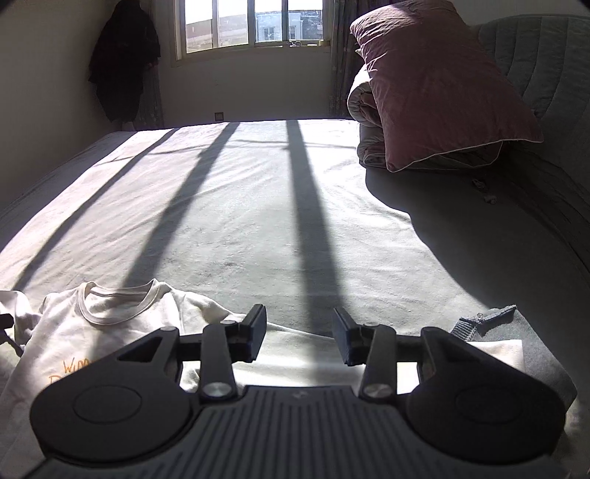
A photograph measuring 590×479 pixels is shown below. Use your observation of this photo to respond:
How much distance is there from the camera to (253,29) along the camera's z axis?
1855 millimetres

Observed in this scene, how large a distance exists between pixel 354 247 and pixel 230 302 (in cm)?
22.2

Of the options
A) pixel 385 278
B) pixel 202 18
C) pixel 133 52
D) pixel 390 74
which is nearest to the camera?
pixel 385 278

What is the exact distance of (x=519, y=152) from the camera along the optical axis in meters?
0.585

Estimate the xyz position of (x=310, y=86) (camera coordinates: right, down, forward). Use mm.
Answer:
(107, -1364, 2072)

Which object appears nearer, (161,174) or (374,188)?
(374,188)

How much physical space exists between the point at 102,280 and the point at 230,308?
10.24 inches

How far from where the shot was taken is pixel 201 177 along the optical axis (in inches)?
28.38

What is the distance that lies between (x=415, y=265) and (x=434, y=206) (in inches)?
8.92

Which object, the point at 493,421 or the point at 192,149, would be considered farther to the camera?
the point at 192,149

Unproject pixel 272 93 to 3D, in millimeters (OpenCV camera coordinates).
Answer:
(-223, -1327, 2129)

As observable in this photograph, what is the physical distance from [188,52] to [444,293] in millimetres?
2773

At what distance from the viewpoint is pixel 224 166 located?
0.785 meters

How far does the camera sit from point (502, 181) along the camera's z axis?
2.083 feet

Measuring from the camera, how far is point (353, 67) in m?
1.769

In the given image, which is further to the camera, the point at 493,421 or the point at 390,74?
the point at 390,74

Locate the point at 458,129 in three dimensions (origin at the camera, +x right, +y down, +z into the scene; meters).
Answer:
(0.355, -0.258, 0.493)

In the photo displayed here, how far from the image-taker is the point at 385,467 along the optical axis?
0.034 m

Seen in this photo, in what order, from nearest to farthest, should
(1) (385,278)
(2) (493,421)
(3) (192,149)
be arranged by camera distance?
(2) (493,421) < (1) (385,278) < (3) (192,149)

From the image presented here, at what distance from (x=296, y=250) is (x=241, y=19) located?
8.187 ft

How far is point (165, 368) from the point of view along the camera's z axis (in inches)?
2.52

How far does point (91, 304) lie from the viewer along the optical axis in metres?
0.343

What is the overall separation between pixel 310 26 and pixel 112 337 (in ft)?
8.545
